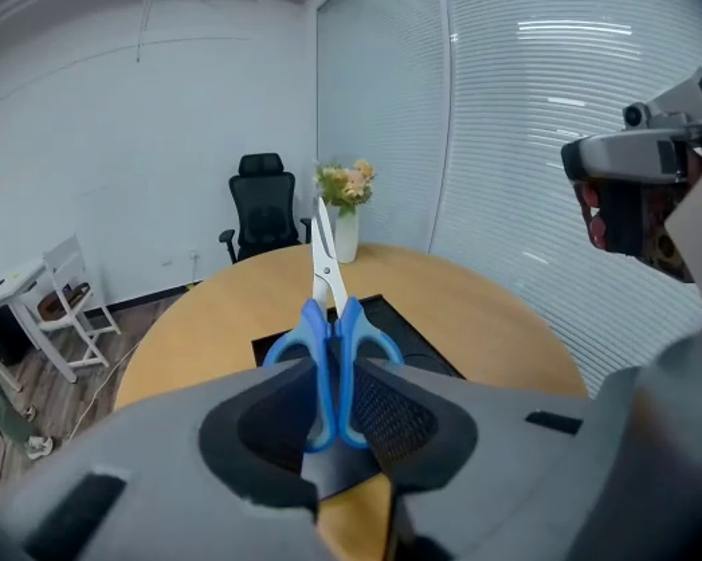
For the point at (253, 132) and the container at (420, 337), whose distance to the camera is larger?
The point at (253, 132)
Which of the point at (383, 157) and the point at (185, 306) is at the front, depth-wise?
The point at (185, 306)
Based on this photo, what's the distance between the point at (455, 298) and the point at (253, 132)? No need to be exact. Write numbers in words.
One hundred eighty-two centimetres
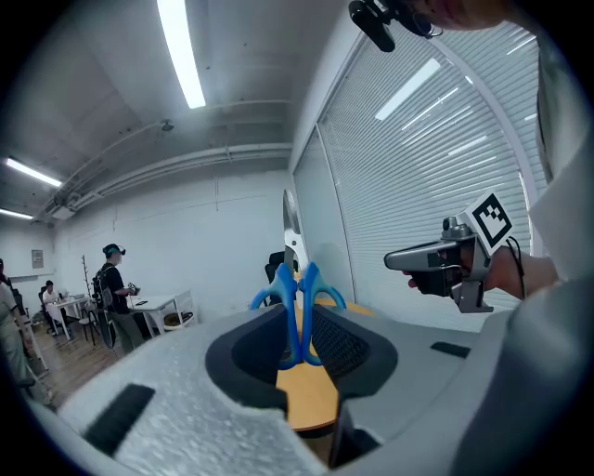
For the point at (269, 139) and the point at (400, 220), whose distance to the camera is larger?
The point at (269, 139)
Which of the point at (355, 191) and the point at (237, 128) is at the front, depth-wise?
The point at (355, 191)
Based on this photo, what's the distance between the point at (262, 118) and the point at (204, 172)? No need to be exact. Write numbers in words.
One hundred forty-one centimetres
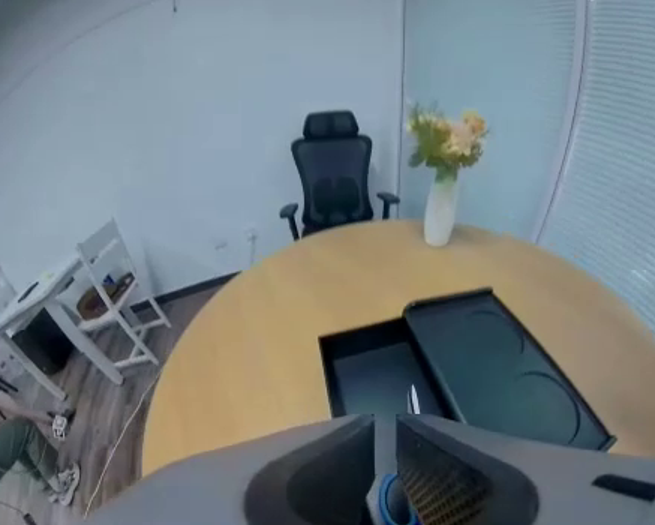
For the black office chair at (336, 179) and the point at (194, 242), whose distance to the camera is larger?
The point at (194, 242)
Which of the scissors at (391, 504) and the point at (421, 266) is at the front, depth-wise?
The scissors at (391, 504)
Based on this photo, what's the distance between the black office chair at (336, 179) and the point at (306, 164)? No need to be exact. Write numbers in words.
Twenty-two centimetres
